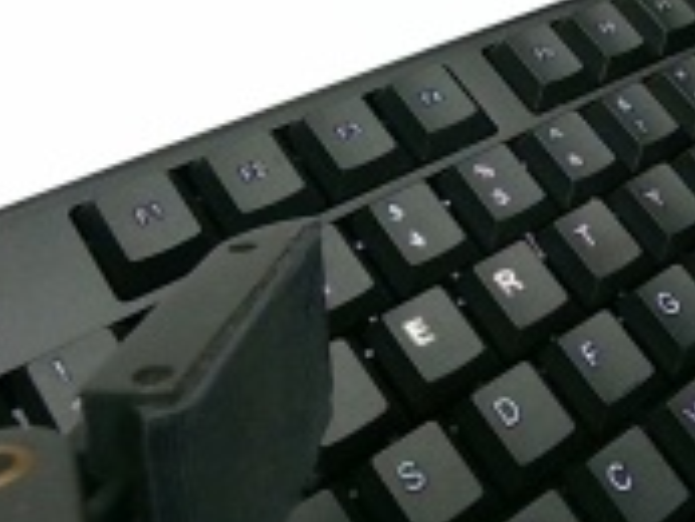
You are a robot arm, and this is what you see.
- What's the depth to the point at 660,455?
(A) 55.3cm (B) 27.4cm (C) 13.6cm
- (C)
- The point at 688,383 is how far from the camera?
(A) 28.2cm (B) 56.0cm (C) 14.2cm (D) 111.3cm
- (C)
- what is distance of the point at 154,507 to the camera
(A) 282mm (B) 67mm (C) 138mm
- (B)
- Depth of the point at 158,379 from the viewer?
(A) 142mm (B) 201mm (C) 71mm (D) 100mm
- (C)
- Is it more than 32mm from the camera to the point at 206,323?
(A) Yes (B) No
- (A)
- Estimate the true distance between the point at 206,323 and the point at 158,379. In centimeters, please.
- 0.8cm
